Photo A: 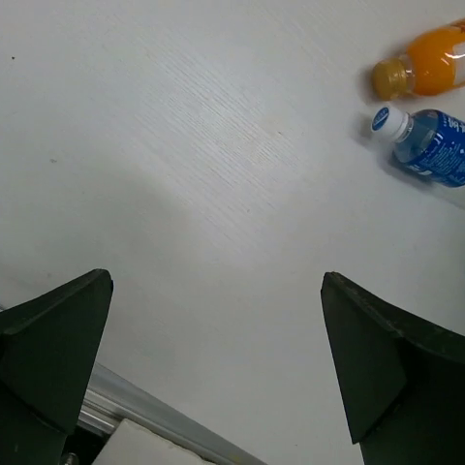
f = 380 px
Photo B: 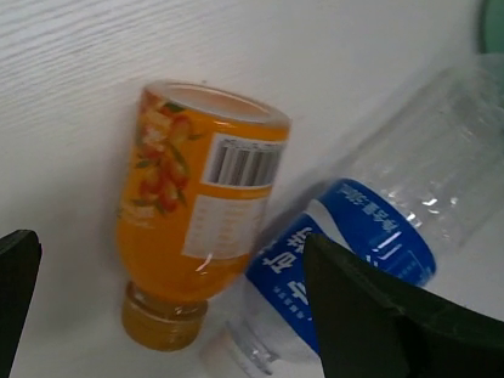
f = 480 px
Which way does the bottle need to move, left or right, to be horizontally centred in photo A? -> Left.
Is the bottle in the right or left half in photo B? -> Right.
